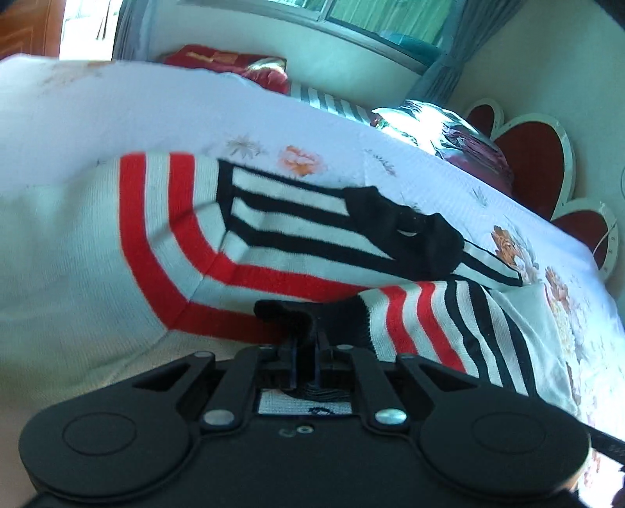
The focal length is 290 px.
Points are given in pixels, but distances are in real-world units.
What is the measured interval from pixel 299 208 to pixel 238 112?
19.0 centimetres

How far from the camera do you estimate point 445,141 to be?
0.916 meters

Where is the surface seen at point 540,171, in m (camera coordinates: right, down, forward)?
(1.142, -0.450, 1.008)

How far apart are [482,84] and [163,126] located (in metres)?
2.042

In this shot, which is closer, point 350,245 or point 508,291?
point 350,245

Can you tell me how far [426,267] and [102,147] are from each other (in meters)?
0.328

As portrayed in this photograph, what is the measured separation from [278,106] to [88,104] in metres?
0.269

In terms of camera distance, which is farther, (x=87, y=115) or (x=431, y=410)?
(x=87, y=115)

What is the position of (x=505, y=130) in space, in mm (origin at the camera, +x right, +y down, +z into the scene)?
(1144, -769, 1238)

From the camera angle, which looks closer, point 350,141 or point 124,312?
point 124,312

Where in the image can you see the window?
(383, 19)

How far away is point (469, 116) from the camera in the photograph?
60.87 inches

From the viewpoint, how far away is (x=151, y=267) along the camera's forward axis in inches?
5.92

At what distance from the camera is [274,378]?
100 mm

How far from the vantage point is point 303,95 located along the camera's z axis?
1.366 m

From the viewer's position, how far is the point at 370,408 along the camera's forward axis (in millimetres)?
63

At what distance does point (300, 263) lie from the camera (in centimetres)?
20.3

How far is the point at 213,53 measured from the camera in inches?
47.25

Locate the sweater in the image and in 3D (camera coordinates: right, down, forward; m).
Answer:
(273, 242), at (-0.023, -0.016, 0.208)
